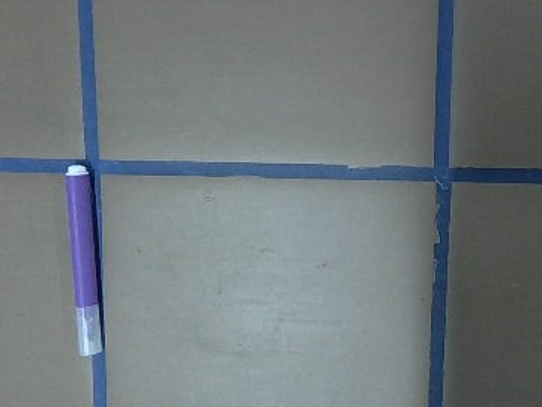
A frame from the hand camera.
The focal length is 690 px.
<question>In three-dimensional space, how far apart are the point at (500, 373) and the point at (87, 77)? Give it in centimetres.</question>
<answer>About 35.0 cm, straight-line.</answer>
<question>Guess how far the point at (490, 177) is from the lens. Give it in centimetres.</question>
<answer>Looks like 45.1 cm.</answer>
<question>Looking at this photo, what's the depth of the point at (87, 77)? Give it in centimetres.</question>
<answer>The point at (87, 77) sits about 49.3 cm away.</answer>
